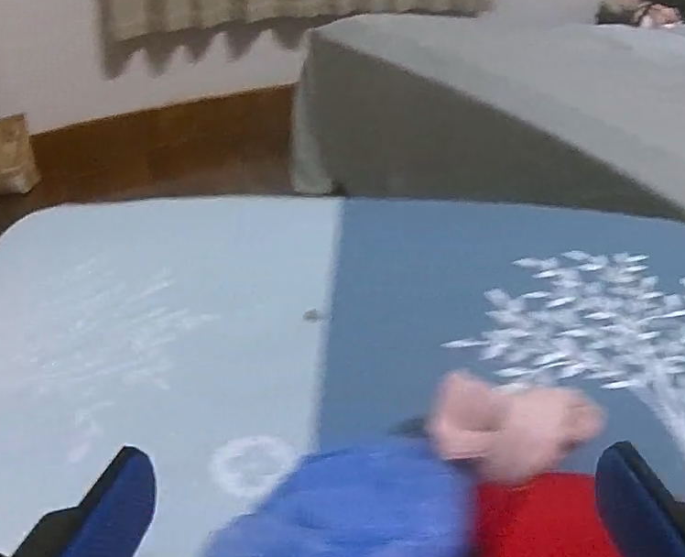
Estimate the camera's range to the spot at (573,320). (Unit: cm)
29.4
Estimate the camera's range to the spot at (317,549). (Unit: cm)
12.5
Estimate the camera's range to the spot at (418,141). (Unit: cm)
114.3
